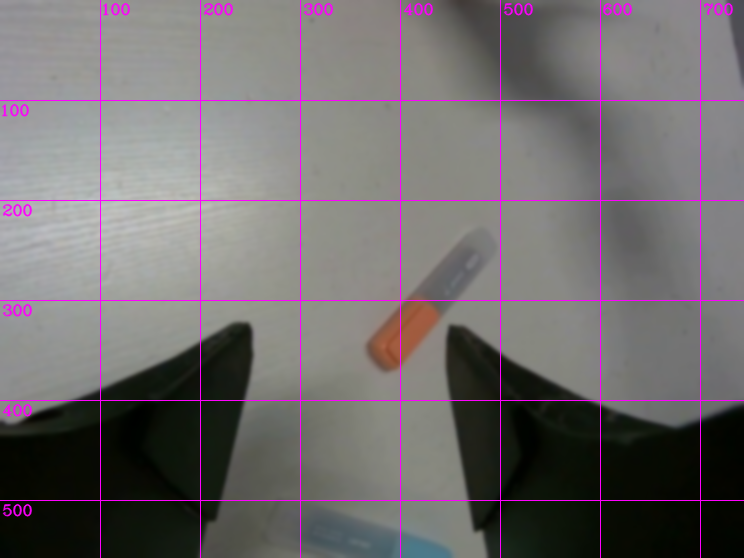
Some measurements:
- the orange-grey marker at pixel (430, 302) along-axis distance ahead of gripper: 9.0 centimetres.
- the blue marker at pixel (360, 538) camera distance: 25.1 centimetres.
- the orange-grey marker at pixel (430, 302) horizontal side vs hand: Right.
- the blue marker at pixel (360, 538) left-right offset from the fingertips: Right 0.4 centimetres.
